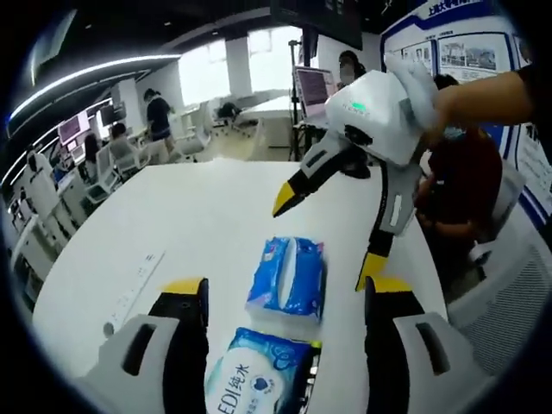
- Tell me how far into the scene the spot at pixel (218, 338) sits, measured from the camera. Use mm. Roughly is fine. Just the number.
= 197
- I'd like to know which is nearer the camera: the spot at pixel (156, 137) or the spot at pixel (403, 258).
= spot at pixel (403, 258)
- depth check: the spot at pixel (372, 268) vs the spot at pixel (172, 184), which is farther
= spot at pixel (172, 184)
